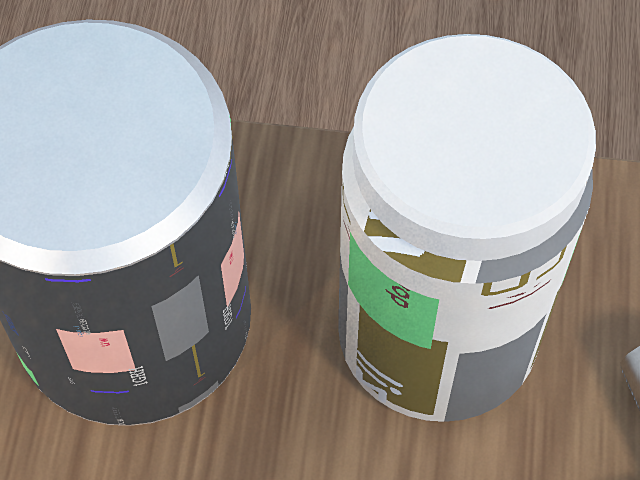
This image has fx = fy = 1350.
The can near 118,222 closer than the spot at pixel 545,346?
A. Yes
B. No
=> A
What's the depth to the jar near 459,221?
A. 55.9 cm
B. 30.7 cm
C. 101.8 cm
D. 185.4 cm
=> B
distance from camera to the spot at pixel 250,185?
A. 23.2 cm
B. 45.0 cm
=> B
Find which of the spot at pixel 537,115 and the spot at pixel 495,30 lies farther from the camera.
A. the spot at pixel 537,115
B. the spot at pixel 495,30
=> B
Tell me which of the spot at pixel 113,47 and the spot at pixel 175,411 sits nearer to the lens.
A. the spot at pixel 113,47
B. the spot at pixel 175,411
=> A
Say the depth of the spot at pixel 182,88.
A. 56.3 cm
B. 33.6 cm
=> B
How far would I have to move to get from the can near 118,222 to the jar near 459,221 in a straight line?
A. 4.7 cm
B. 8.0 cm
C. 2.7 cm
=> B
